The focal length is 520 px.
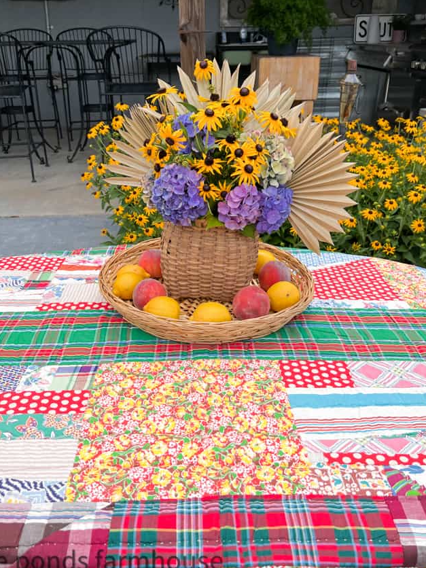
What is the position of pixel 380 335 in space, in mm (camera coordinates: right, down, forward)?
(351, 107, 1111)

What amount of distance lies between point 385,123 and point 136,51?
5209 mm

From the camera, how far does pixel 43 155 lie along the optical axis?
5666 millimetres

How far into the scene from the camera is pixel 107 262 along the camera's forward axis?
4.22 ft

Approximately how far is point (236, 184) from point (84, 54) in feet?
22.5

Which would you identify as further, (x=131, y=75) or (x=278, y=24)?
(x=131, y=75)

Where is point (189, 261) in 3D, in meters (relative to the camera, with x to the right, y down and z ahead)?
(-0.05, -0.05, 1.11)

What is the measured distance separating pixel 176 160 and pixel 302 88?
3.04m

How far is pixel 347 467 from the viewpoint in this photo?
0.78 metres

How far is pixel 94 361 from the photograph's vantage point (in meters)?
1.01

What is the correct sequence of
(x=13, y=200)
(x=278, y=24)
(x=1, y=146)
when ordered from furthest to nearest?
(x=1, y=146)
(x=13, y=200)
(x=278, y=24)

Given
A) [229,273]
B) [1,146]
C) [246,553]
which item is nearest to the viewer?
[246,553]

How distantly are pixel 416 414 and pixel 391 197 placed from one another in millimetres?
1588

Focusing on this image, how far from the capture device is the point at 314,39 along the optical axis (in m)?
6.96

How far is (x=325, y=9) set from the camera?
3.38 meters

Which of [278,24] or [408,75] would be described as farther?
[408,75]

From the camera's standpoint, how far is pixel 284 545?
2.22 feet

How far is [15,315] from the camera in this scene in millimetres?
1167

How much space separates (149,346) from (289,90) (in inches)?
23.7

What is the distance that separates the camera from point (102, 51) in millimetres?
6580

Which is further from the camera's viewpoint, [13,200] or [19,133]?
[19,133]

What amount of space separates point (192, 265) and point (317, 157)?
343 millimetres

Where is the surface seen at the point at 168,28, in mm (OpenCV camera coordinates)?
(-610, -3525, 7119)
